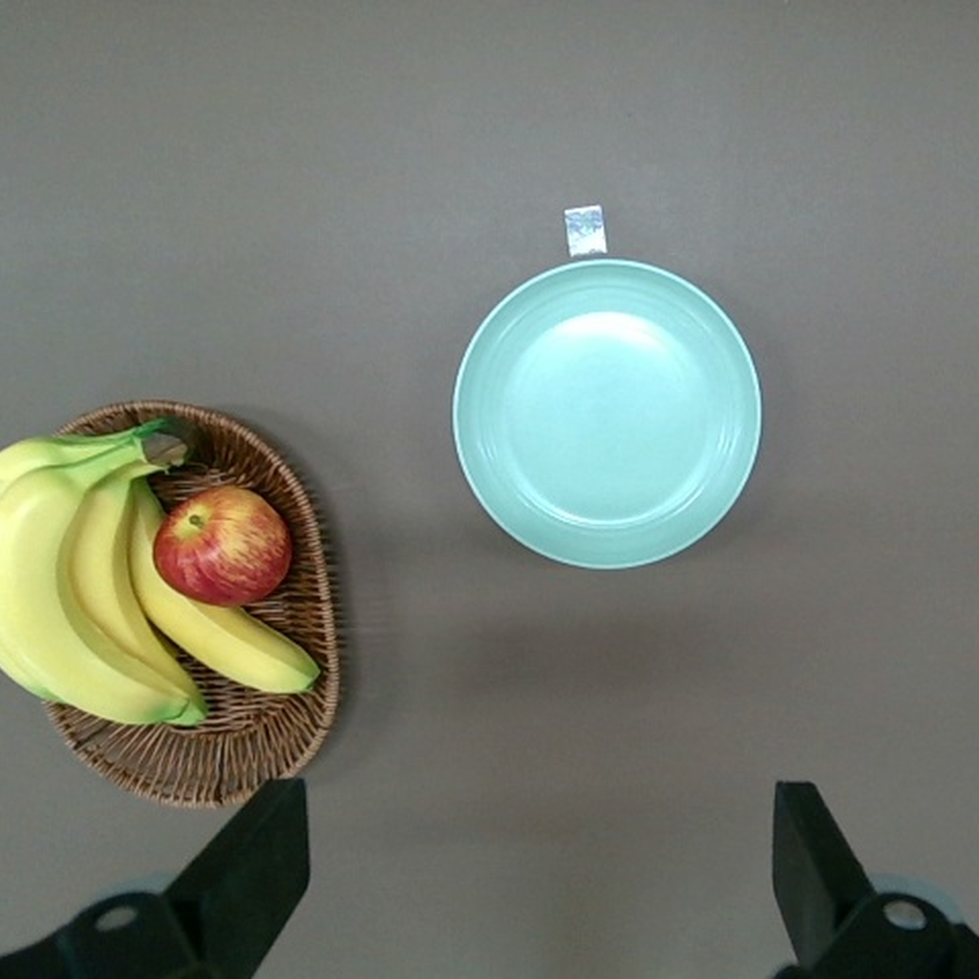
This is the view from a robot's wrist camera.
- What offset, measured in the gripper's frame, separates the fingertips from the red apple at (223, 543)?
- left by 21.6 centimeters, then up by 0.7 centimeters, then forward by 31.7 centimeters
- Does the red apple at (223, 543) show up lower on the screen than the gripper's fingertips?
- no
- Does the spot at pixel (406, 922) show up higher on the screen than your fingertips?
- no
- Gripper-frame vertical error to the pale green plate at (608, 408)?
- up by 8.9 centimeters
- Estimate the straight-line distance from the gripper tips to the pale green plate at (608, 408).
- 38.3 centimeters
